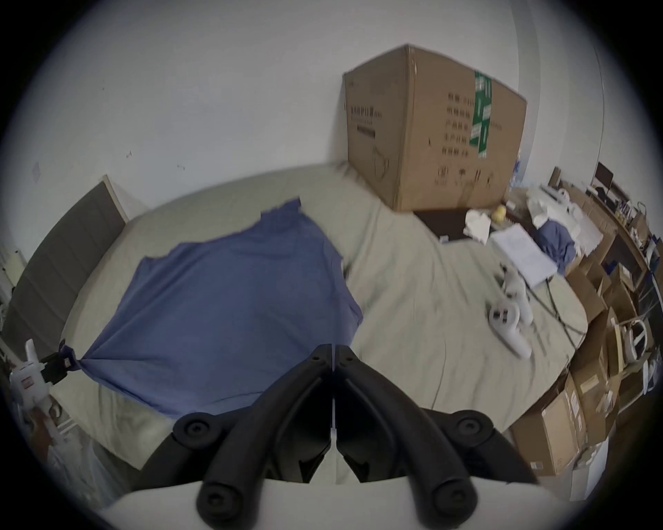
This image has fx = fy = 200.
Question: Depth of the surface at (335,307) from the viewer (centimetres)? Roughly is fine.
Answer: about 34 cm

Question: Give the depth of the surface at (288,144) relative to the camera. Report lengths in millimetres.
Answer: about 874 mm

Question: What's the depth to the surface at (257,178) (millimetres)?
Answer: about 856 mm

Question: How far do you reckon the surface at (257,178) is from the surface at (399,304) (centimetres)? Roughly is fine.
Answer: about 86 cm

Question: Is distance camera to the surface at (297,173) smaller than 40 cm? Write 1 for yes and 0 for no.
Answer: 0

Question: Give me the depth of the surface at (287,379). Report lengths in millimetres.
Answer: about 74 mm

